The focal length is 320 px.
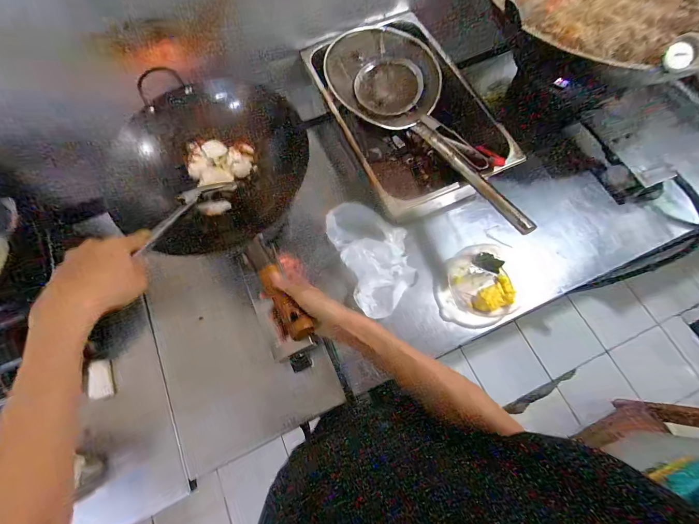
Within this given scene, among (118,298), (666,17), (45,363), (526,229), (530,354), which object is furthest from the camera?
(530,354)

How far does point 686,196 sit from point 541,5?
56.2cm

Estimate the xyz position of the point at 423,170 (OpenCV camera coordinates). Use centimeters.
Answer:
(18.0, -22.3, 77.7)

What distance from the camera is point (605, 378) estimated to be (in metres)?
1.591

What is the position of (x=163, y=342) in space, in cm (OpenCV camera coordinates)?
(-42.3, 18.3, 72.5)

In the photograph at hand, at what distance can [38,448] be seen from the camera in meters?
0.271

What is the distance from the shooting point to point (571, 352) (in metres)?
1.627

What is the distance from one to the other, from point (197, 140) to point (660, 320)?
2151 millimetres

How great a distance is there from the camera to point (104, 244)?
13.92 inches

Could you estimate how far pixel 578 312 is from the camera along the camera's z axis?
1562 mm

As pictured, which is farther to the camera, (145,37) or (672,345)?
(672,345)

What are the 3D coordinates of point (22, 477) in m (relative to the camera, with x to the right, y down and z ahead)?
(-0.268, 0.176, 0.261)

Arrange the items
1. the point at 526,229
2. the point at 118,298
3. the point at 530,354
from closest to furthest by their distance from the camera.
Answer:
the point at 118,298
the point at 526,229
the point at 530,354

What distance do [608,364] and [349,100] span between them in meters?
1.766

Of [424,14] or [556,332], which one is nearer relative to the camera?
[424,14]

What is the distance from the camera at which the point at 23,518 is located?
0.255 meters

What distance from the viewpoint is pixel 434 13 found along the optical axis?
2.658ft

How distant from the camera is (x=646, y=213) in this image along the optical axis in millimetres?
791

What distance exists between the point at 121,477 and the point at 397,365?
619 mm

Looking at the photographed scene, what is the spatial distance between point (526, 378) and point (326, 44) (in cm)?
167.2

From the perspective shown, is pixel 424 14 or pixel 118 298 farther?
pixel 424 14

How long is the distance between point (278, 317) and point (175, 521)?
0.542 metres

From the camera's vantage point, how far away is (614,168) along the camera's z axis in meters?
0.816
